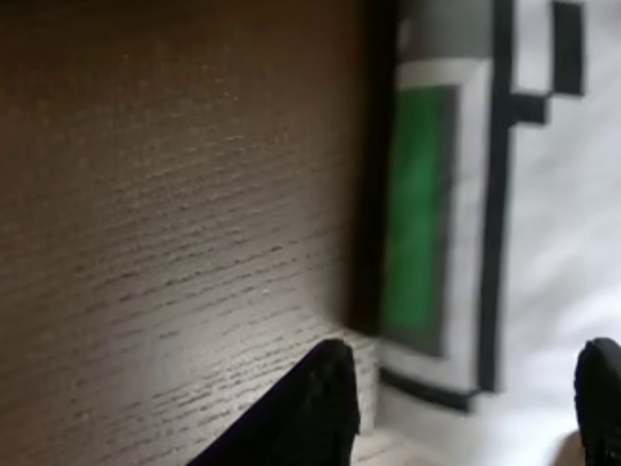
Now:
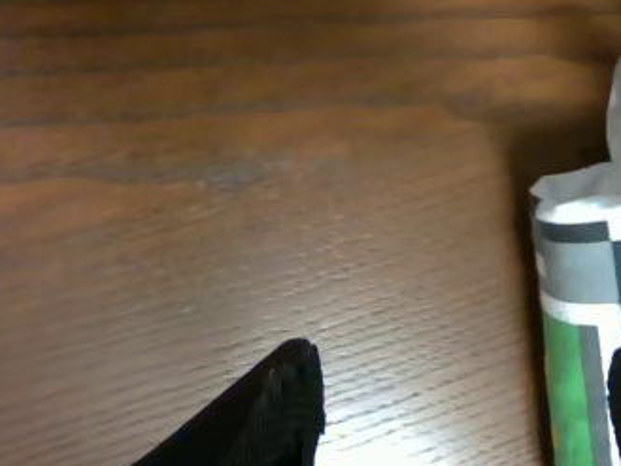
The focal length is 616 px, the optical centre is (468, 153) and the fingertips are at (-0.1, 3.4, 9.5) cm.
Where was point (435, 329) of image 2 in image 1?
[294, 176]
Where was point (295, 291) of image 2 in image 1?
[115, 134]
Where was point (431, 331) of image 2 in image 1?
[289, 178]
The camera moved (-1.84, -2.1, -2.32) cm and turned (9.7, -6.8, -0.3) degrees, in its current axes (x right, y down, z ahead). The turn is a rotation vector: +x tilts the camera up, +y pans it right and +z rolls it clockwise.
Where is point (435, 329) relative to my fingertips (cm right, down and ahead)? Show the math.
In image 1: (294, 176)
Lens distortion: small
Corrected for the turn = (294, 176) rotated by (-9.7, 6.8, 0.3) degrees = (368, 280)
Parallax in x = 368 - 435 = -67 px
Pixels from centre = 368 - 468 = -100 px
Depth = (focal length * move right - pixels from centre * move ahead) / parallax = (616 * (-1.84) - (-100) * (-2.32)) / (-67) = (-1133.44 - 232) / (-67) = -1365.44 / (-67) = 20.4 cm
Right of the camera = (x - centre x) * depth / focal length = (435 - 468) * 20.4 / 616 = -1.1 cm
Down from the camera = (y - centre y) * depth / focal length = (329 - 153) * 20.4 / 616 = 5.8 cm
Offset = (right, down, depth) - fingertips = (-1.1, 5.8, 20.4) - (-0.1, 3.4, 9.5) = (-1.0, 2.4, 10.9) cm
Would the fingertips close on that exact spot? no
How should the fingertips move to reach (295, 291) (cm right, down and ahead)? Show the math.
In image 1: (115, 134)
Lens distortion: small
Corrected for the turn = (115, 134) rotated by (-9.7, 6.8, 0.3) degrees = (204, 235)
Parallax in x = 204 - 295 = -91 px
Pixels from centre = 204 - 468 = -264 px
Depth = (focal length * move right - pixels from centre * move ahead) / parallax = (616 * (-1.84) - (-264) * (-2.32)) / (-91) = (-1133.44 - 612.48) / (-91) = -1745.92 / (-91) = 19.2 cm
Right of the camera = (x - centre x) * depth / focal length = (295 - 468) * 19.2 / 616 = -5.4 cm
Down from the camera = (y - centre y) * depth / focal length = (291 - 153) * 19.2 / 616 = 4.3 cm
Offset = (right, down, depth) - fingertips = (-5.4, 4.3, 19.2) - (-0.1, 3.4, 9.5) = (-5.3, 0.9, 9.7) cm
Would the fingertips close on that exact spot? no
